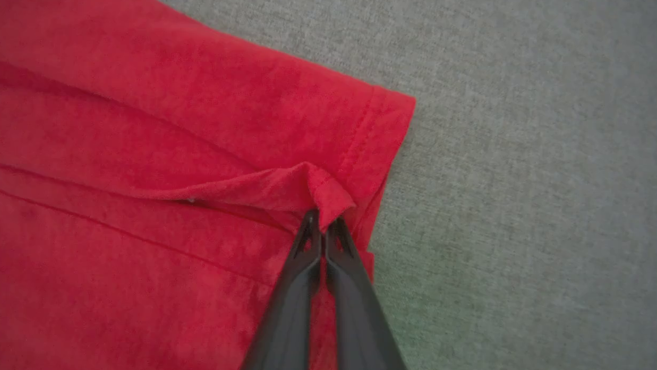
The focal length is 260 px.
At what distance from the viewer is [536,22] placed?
5.35 inches

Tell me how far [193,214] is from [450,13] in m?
0.148

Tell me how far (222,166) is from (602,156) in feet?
0.588

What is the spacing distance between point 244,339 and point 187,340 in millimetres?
20

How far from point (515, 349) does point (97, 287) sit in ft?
0.539

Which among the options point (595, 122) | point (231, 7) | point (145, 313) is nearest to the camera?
point (145, 313)

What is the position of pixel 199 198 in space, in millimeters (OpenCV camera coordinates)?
(-47, 5, 95)

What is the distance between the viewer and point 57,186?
0.093m

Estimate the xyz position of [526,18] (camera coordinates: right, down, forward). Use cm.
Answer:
(10.4, -8.7, 13.5)

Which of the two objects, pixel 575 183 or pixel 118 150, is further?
pixel 575 183

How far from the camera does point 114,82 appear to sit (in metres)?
0.090

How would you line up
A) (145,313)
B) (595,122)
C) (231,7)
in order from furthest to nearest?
(595,122) > (231,7) > (145,313)

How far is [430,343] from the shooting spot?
0.341 ft

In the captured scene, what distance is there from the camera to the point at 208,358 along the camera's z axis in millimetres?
91

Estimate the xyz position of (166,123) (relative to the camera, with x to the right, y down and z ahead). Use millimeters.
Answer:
(-62, -24, 98)

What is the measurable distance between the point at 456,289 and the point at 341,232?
0.190 ft

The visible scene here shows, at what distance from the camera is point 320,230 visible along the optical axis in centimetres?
8.9

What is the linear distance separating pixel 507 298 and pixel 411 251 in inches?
1.83

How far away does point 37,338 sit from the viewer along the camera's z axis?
0.276ft

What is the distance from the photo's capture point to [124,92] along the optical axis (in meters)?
0.091

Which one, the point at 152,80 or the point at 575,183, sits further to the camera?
the point at 575,183

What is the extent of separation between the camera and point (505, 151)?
4.63 inches
